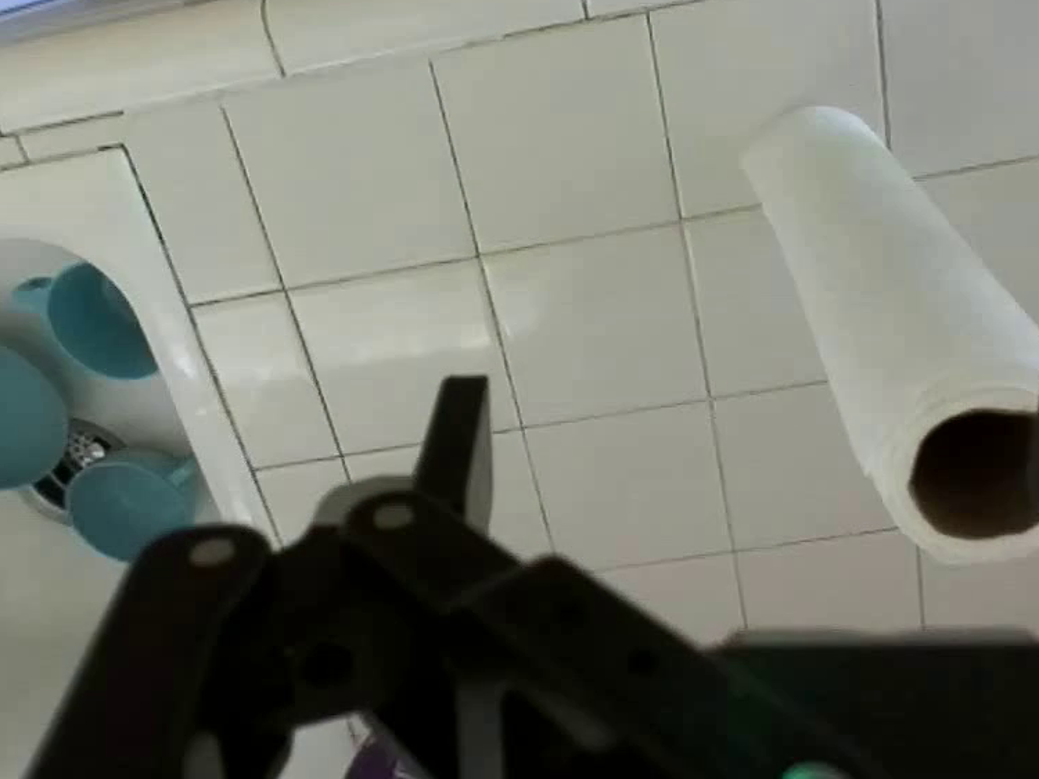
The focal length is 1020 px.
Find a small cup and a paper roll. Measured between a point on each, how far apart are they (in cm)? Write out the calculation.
Small cup: at (76, 298), depth ≈ 73.2 cm
Paper roll: at (938, 354), depth ≈ 28.5 cm
Gap in the image plane ≈ 46.3 cm
Depth gap = 73.2 - 28.5 = 44.7 cm
Total distance = sqrt(gap in the image plane^2 + depth gap^2) = sqrt(46.3^2 + 44.7^2) = 64.4 cm
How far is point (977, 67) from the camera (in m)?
0.506
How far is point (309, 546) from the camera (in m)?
0.117
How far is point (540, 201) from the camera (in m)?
0.540
